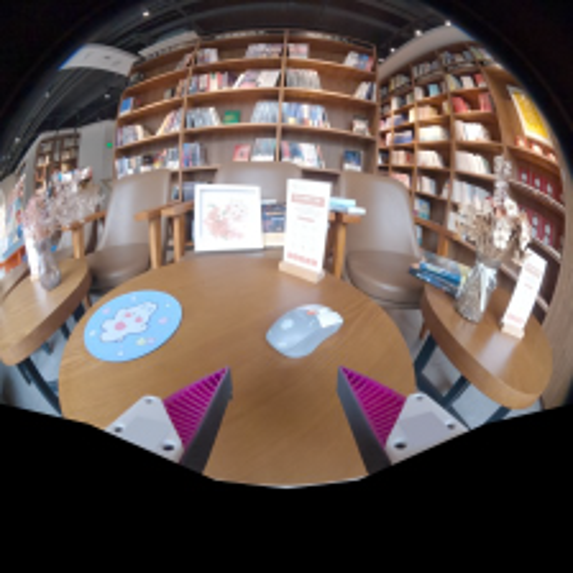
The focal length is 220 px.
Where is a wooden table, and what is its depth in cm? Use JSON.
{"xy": [218, 359], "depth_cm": 27.8}
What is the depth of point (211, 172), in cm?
189.0
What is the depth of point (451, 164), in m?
1.61
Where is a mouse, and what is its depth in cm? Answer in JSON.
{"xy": [303, 328], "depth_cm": 30.3}
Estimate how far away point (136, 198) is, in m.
0.96
